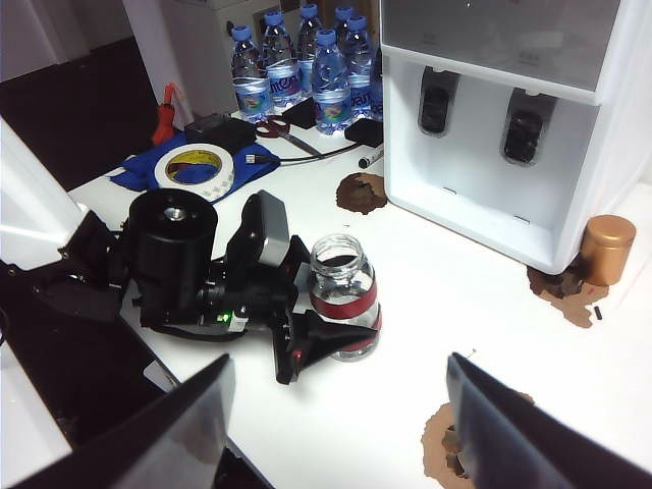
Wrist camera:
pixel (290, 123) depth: 844mm
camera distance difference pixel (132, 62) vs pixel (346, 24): 2243mm
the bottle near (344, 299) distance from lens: 407mm
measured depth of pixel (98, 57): 3146mm
